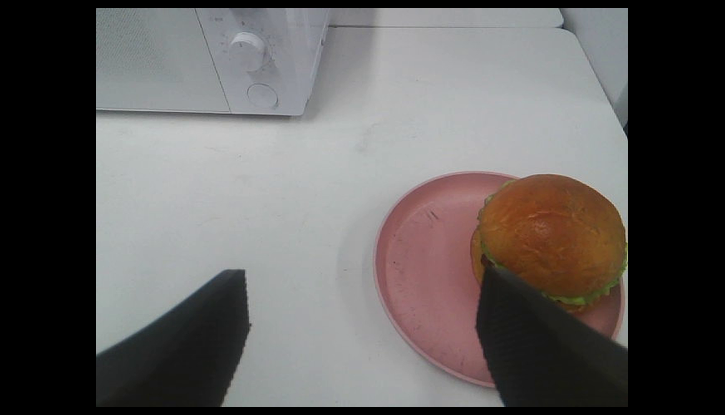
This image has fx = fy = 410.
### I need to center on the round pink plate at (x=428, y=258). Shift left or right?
right

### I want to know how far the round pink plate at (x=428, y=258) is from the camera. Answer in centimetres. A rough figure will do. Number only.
40

